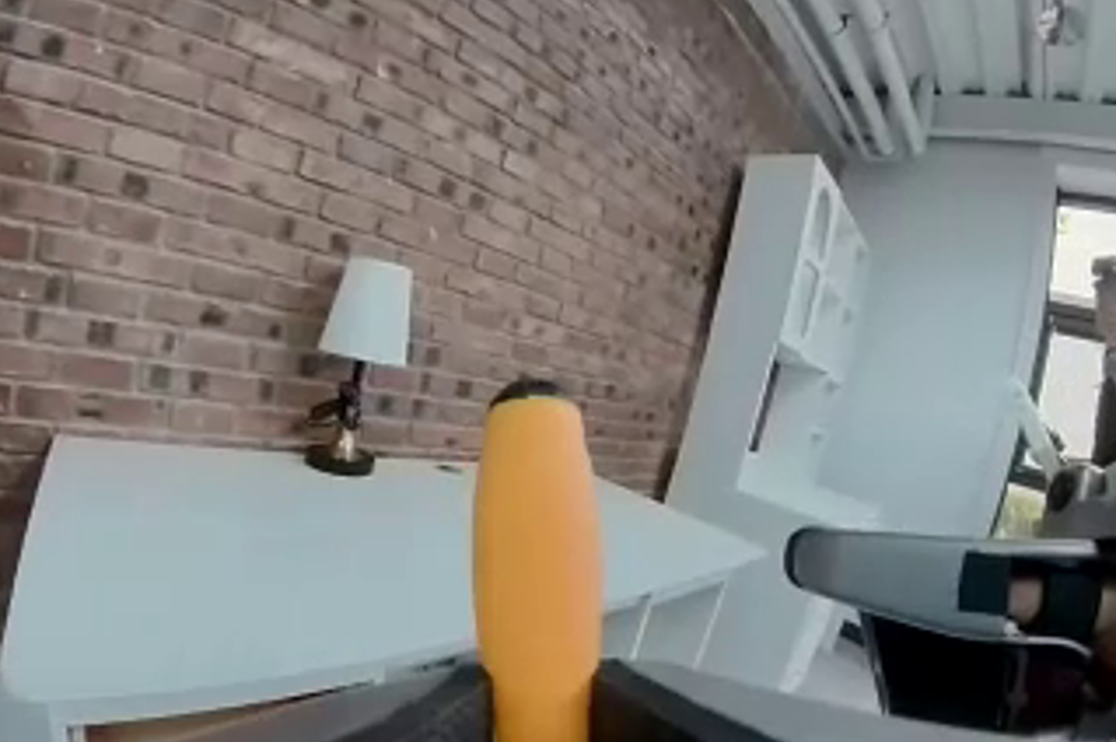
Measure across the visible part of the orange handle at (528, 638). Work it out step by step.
Physical size ≈ 2.4 cm
Endpoints: (477, 638), (599, 638)
Size in the image = 599 - 477 = 122 px
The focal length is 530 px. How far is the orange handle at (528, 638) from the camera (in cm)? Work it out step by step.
Distance from the camera = focal length · physical size / size in the image = 530 · 2.4 / 122 = 10.4 cm
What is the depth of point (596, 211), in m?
1.402
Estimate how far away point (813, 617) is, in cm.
156.2
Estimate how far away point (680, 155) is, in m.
1.599
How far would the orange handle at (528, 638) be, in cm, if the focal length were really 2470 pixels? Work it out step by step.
Distance from the camera = focal length · physical size / size in the image = 2470 · 2.4 / 122 = 48.6 cm
